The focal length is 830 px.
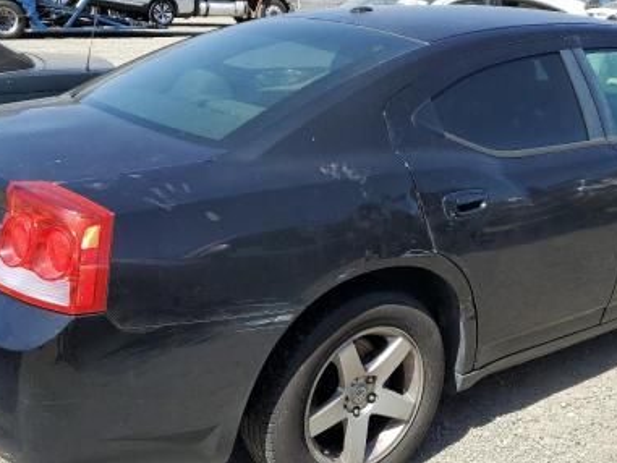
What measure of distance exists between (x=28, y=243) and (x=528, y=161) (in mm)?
1723

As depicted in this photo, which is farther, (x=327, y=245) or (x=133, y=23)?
(x=133, y=23)

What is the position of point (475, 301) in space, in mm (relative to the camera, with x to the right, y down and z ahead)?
(577, 244, 2853)

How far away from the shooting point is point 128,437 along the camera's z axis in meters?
2.31

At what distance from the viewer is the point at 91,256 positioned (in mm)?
2144

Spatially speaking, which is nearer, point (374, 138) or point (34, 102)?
point (374, 138)

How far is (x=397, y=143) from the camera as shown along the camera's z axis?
2674 mm

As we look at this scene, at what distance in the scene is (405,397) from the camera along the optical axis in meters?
2.85

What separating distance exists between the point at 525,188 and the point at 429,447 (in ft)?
3.38

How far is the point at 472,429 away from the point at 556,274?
70cm

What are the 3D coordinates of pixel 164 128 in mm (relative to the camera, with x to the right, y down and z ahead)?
(-464, -333, 2719)

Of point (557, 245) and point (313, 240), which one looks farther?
point (557, 245)

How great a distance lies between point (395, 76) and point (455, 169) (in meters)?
0.37

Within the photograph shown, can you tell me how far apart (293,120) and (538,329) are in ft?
4.25

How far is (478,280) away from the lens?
9.27 feet

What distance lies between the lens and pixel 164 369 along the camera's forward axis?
7.39 ft

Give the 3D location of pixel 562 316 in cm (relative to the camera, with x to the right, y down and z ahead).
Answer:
(99, 33, 319)

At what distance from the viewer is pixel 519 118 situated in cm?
302

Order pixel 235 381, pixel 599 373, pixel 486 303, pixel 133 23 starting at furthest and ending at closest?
1. pixel 133 23
2. pixel 599 373
3. pixel 486 303
4. pixel 235 381

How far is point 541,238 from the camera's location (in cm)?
295

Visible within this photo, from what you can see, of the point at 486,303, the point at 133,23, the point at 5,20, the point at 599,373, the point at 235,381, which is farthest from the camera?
the point at 133,23

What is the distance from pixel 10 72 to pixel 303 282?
3.67 meters

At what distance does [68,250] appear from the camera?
2151 mm
